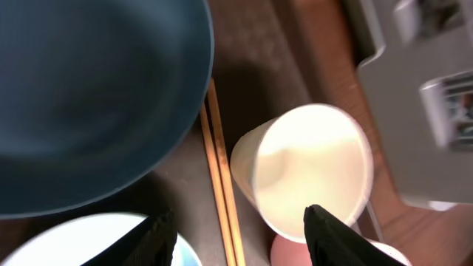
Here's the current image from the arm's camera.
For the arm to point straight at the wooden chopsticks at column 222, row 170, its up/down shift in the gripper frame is 4 centimetres down.
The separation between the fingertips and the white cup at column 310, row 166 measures 10 centimetres.
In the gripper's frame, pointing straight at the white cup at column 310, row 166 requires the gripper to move down.
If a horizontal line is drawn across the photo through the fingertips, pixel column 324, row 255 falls below it.
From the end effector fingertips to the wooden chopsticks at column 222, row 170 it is 10 centimetres.
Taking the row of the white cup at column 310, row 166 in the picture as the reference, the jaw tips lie below it.
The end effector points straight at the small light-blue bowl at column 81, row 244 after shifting 10 centimetres to the left and 6 centimetres down.
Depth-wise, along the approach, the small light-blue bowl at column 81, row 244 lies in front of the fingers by 4 centimetres.
